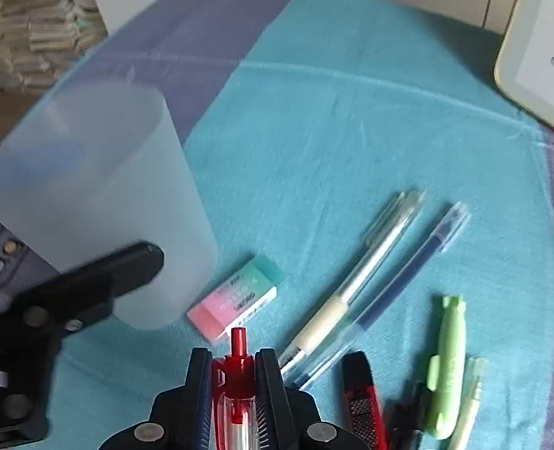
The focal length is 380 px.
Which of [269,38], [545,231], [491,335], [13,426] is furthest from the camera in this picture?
[269,38]

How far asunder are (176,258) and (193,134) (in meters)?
0.132

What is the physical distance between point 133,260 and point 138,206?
0.018m

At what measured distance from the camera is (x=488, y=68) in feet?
0.946

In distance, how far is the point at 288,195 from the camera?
0.216 meters

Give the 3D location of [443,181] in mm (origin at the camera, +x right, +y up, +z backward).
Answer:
(103, 29, -218)

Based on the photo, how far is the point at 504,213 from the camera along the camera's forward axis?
20.4 centimetres

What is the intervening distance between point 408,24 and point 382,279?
0.940ft

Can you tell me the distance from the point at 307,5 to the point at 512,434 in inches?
16.06

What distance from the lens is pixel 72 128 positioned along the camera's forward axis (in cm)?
12.9

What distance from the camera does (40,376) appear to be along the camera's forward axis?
0.266ft

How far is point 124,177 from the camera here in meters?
0.102

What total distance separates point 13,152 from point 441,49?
0.343 metres

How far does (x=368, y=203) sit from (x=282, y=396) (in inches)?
5.68

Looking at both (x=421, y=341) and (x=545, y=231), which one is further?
(x=545, y=231)

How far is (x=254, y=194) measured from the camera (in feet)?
0.712

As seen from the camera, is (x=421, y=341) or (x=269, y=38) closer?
(x=421, y=341)

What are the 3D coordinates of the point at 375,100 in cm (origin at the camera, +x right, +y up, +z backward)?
(7.3, 9.1, -26.0)

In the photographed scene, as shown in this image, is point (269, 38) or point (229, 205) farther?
point (269, 38)

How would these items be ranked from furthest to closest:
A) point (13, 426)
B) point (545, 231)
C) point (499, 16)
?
point (499, 16) → point (545, 231) → point (13, 426)

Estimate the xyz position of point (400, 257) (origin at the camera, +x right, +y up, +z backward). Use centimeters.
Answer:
(6.5, -1.6, -19.1)

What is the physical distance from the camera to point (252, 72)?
28.6cm

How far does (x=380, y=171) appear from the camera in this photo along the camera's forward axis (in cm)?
22.3
